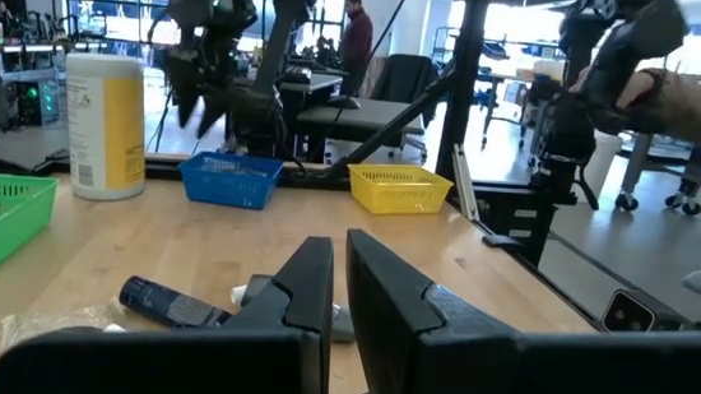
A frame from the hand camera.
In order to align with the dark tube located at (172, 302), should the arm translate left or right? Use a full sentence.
With respect to the fingers, the dark tube located at (172, 302) is located on the left.
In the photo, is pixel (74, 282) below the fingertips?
Yes.
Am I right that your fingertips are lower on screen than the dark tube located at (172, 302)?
No.
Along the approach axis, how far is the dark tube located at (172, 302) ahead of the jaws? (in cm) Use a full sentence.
Ignoring sideways offset, the dark tube located at (172, 302) is ahead of the fingertips along the approach axis by 20.5 centimeters.
